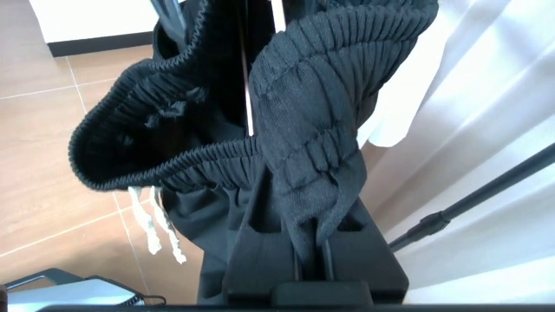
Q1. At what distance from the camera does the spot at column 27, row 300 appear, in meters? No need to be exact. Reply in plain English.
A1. Relative to the camera, the spot at column 27, row 300 sits at a depth of 0.75 m.

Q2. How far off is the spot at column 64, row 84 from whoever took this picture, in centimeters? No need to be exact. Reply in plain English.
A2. The estimated depth of the spot at column 64, row 84 from the camera is 145 cm.

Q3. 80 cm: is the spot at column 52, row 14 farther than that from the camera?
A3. Yes

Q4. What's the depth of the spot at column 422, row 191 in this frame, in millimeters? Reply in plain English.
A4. The spot at column 422, row 191 is at a depth of 847 mm.

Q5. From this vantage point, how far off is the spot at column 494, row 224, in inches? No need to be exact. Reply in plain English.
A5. The estimated depth of the spot at column 494, row 224 from the camera is 28 in.

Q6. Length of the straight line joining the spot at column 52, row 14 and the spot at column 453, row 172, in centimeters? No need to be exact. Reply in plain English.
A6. A straight line from the spot at column 52, row 14 to the spot at column 453, row 172 would be 193 cm long.

